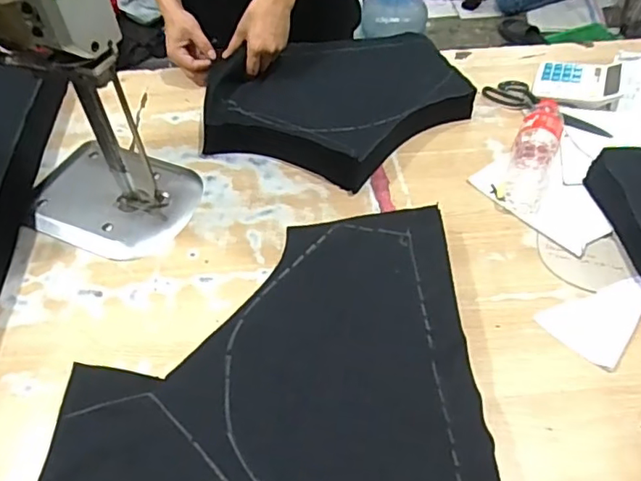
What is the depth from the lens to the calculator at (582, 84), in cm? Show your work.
Opposite edges: (533, 82), (621, 82)
Real size parallel to the image plane: about 15.5 cm
Size in pixels = 621 - 533 = 88 px
Focal length: about 560 px
Distance = focal length * real size / size in pixels = 560 * 15.5 / 88 = 98.6 cm
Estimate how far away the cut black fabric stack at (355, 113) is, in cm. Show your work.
Opposite edges: (203, 128), (473, 106)
Real size parallel to the image plane: about 45.4 cm
Size in pixels = sqrt((473 - 203)^2 + (128 - 106)^2) = 271 px
Distance = focal length * real size / size in pixels = 560 * 45.4 / 271 = 93.8 cm
